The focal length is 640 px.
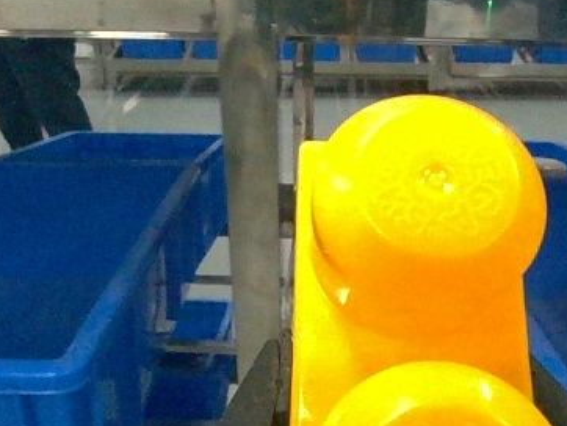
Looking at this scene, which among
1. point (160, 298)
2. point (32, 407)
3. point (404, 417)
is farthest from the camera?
point (160, 298)

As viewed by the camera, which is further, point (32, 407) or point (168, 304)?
point (168, 304)

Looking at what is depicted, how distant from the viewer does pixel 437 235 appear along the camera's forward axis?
63 millimetres

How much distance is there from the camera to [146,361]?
60.4cm

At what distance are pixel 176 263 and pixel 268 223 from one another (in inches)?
11.31

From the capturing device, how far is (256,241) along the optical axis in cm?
47.5

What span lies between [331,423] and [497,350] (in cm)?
2.2

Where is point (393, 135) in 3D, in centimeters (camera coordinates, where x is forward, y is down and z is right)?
(6.7, -0.8, 1.2)

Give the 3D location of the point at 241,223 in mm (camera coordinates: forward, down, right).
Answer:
(469, 8, -30)

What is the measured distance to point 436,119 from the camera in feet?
0.222

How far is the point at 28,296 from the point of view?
0.847 meters

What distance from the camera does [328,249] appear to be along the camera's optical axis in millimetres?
69

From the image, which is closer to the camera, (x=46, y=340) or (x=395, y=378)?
(x=395, y=378)

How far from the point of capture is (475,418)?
0.061 m

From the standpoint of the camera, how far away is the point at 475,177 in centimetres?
6.4

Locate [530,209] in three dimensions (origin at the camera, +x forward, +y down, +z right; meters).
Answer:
(0.065, 0.000, 0.026)

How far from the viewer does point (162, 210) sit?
657 mm

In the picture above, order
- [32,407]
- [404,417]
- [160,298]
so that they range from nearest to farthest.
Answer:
1. [404,417]
2. [32,407]
3. [160,298]

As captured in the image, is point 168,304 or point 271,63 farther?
point 168,304

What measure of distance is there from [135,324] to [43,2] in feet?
0.891

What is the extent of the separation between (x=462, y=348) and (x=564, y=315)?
2.675 ft
